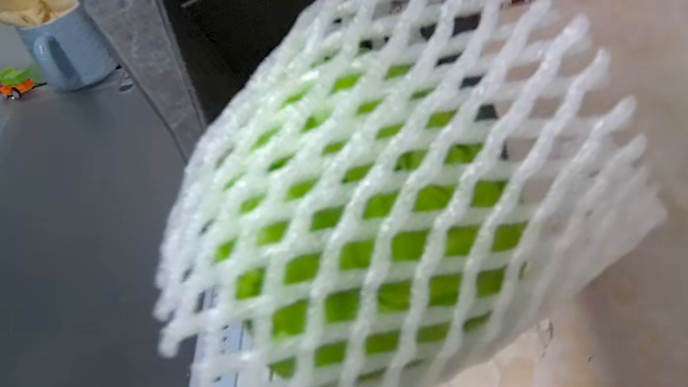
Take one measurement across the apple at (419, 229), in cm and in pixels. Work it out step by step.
Physical size ~ 7.0 cm
Opposite edges: (253, 74), (524, 328)
Apparent size = sqrt((524 - 253)**2 + (328 - 74)**2) = 371 px
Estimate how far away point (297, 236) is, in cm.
9.0
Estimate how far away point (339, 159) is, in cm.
9.1
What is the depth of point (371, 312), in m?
0.093
